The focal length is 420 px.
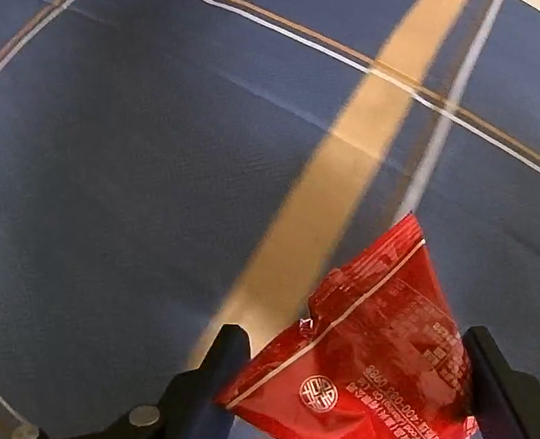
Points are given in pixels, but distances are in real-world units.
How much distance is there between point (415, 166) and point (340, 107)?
4.7cm

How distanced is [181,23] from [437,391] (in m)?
0.222

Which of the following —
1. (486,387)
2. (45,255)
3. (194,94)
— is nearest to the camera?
(486,387)

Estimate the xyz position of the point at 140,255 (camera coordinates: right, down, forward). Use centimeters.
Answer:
(-5.4, 1.4, 16.9)

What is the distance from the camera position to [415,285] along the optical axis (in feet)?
0.314

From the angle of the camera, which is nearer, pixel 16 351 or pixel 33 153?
pixel 16 351

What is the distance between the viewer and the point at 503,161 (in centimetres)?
19.0

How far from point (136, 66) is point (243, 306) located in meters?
0.138

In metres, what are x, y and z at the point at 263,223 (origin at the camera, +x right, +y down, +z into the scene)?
(-0.003, 0.002, 0.175)

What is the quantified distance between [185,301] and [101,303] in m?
0.036

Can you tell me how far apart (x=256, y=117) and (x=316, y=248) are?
70 millimetres

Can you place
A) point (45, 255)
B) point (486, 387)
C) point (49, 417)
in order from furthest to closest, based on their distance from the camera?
1. point (45, 255)
2. point (49, 417)
3. point (486, 387)

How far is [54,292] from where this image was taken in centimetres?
16.2

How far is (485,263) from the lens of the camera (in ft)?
0.553

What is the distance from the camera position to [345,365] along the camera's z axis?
0.088 m

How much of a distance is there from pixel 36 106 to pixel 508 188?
250mm

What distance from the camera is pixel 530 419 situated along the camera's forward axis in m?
0.062

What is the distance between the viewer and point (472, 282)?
16.5 cm

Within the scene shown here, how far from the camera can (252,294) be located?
0.164 m

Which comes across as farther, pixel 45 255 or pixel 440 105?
pixel 440 105

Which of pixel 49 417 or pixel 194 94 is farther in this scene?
pixel 194 94

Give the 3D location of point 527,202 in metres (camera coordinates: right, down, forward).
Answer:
(0.126, -0.009, 0.181)

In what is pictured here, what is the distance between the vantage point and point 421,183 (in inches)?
7.23
